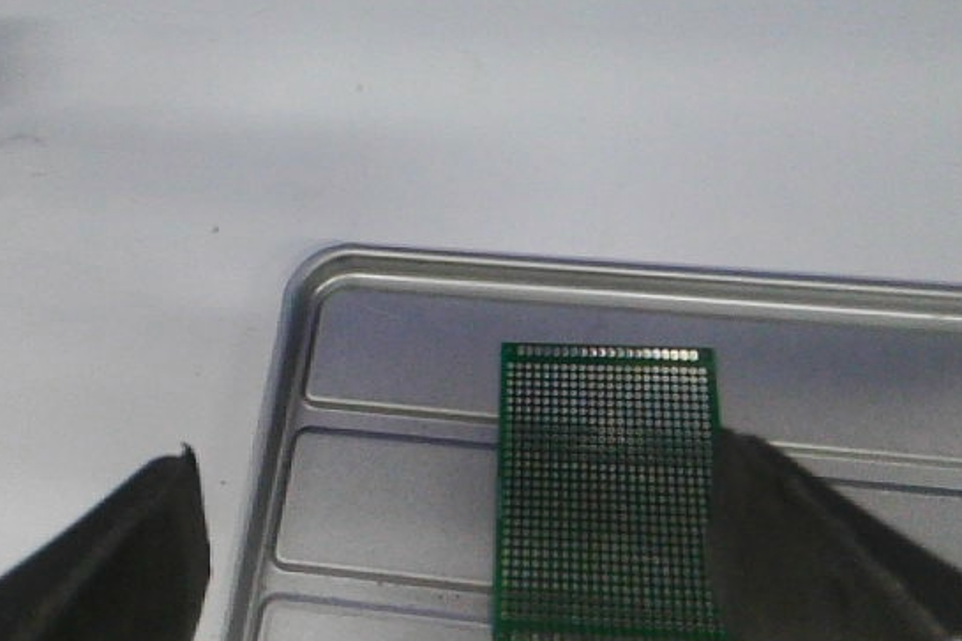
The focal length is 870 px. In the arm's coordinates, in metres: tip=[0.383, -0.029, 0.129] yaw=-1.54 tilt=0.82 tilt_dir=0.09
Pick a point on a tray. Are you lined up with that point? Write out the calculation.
Tray: pixel (878, 382)
Going straight down, the gripper lands at: (491, 604)
Error right in the image ≈ 0.109 m
Error up in the image ≈ 0.056 m
Image right, in the arm's axes = (cos(yaw), sin(yaw)) = (cos(-1.54), sin(-1.54)) = (0.031, -1.000)
Image up, in the arm's axes = (-sin(yaw), cos(yaw)) = (1.000, 0.031)
Move = error right * image right + error up * image up = 0.109 * (0.031, -1.000) + 0.056 * (1.000, 0.031) = (0.059, -0.107) m
Target = tip + move = (0.383, -0.029) + (0.059, -0.107) = (0.442, -0.136) m
Distance to move = sqrt(0.059^2 + (-0.107)^2) = 0.122 m
Lined up (within 0.02 m)? 0.122 >= 0.02, so no
